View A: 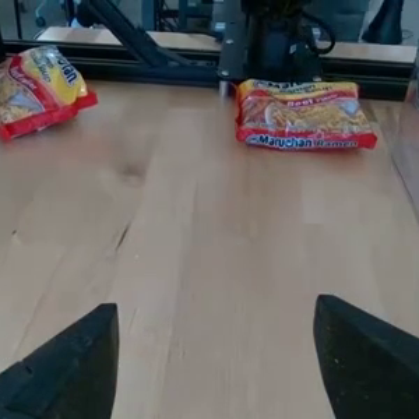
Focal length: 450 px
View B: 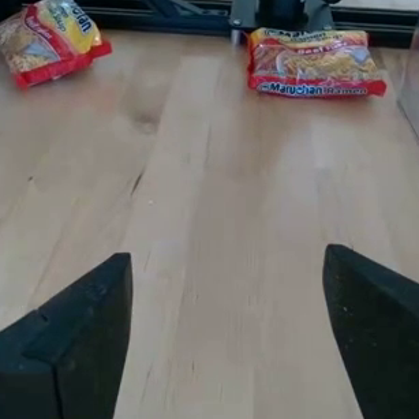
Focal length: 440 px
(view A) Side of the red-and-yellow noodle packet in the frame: right.
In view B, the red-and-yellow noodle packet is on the left.
